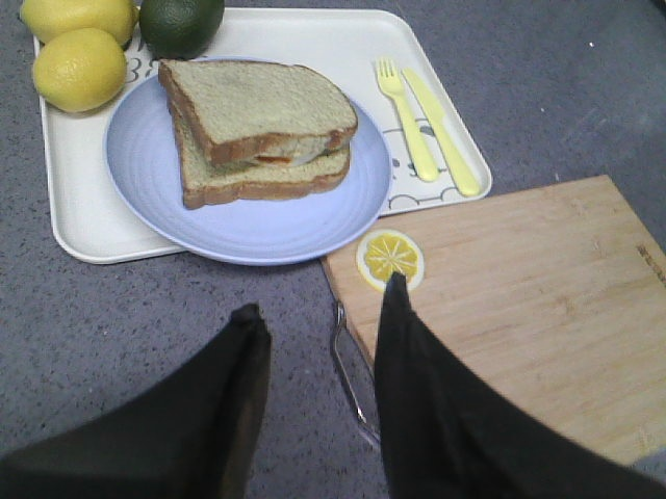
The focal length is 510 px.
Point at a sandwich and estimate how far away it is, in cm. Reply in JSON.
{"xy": [264, 130], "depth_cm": 36.6}
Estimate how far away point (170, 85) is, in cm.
38.3
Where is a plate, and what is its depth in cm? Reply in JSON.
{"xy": [246, 233], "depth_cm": 38.8}
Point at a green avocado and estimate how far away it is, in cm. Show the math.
Position in the image: (179, 28)
Edge pixels: (141, 29), (216, 29)
Apparent size = 216 - 141 = 75 px
Real size ≈ 6.5 cm
Distance from the camera = focal length × real size / apparent size = 510 × 6.5 / 75 = 44.2 cm
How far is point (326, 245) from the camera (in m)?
0.377
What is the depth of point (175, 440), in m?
0.066
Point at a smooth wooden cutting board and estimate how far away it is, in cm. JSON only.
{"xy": [542, 290], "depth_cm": 43.1}
